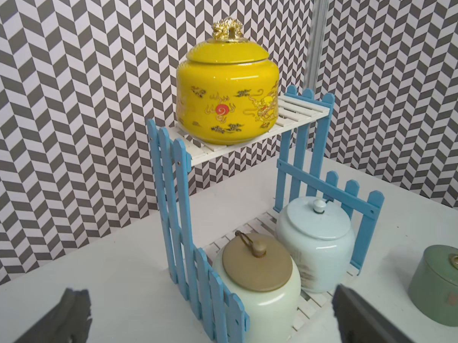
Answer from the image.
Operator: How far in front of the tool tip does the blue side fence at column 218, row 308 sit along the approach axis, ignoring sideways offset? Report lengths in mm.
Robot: About 135 mm along the axis.
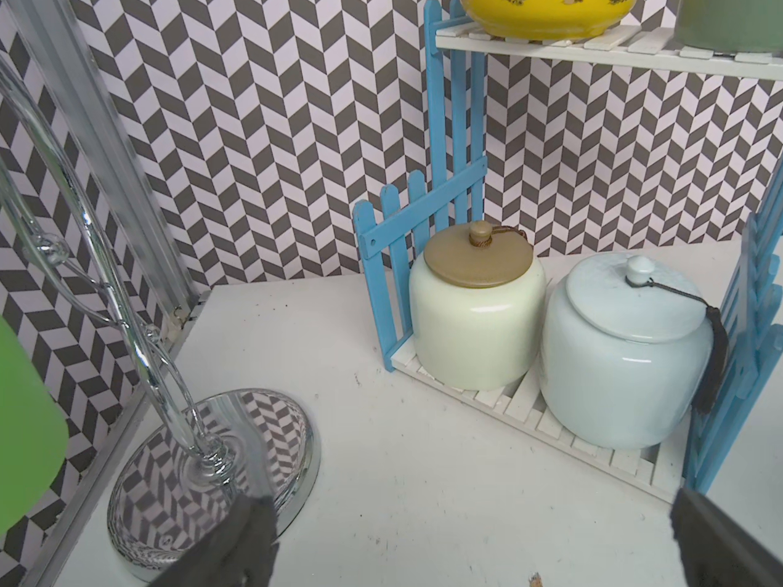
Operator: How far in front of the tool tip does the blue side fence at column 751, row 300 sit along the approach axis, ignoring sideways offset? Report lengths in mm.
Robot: About 173 mm along the axis.
